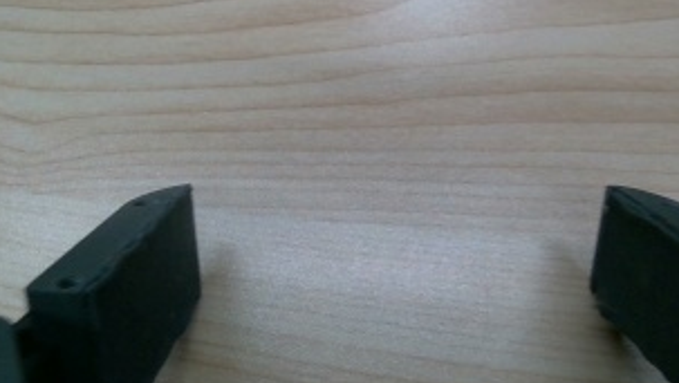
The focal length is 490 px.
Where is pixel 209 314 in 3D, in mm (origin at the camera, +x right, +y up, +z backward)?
(-26, -25, -100)

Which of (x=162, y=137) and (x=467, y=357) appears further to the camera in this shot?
(x=162, y=137)

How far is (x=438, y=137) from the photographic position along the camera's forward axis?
12.6 cm

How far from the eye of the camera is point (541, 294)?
10.7 centimetres

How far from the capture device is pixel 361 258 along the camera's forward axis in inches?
4.41

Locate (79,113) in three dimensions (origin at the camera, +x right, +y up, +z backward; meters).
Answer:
(-0.070, 0.021, -0.133)

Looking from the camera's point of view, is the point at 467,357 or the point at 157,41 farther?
the point at 157,41

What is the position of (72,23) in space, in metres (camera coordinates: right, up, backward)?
(-0.081, 0.051, -0.148)

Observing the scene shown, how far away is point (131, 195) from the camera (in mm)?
121

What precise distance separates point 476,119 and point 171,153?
0.262 feet

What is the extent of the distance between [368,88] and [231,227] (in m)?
0.053

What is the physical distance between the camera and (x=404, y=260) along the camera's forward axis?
0.365 ft

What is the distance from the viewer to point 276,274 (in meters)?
0.111

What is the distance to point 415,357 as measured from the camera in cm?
10.0

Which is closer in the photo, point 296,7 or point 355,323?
point 355,323

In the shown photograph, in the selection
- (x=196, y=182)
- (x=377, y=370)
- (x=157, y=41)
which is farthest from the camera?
(x=157, y=41)

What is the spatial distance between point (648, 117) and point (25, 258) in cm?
16.0

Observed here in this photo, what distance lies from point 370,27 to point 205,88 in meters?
0.051

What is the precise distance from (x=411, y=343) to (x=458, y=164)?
4.6 cm

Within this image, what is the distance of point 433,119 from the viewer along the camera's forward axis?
0.128 meters

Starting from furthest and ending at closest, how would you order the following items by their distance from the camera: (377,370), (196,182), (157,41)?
(157,41) > (196,182) > (377,370)

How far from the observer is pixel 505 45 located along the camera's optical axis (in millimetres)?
139

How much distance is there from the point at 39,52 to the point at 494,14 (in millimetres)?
135
